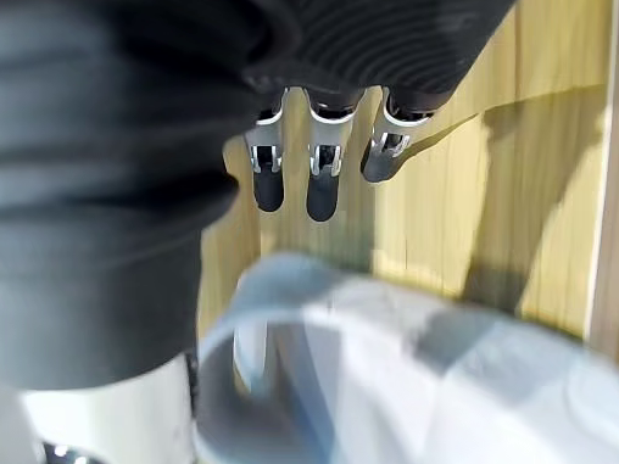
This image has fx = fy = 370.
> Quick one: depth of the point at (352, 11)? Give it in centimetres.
It's roughly 5.0 centimetres from the lens.
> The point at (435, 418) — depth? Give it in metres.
Roughly 0.098 metres.
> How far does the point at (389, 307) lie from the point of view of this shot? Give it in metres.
0.134 metres from the camera.
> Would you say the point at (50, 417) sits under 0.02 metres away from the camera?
no
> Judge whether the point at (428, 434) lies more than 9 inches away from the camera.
no
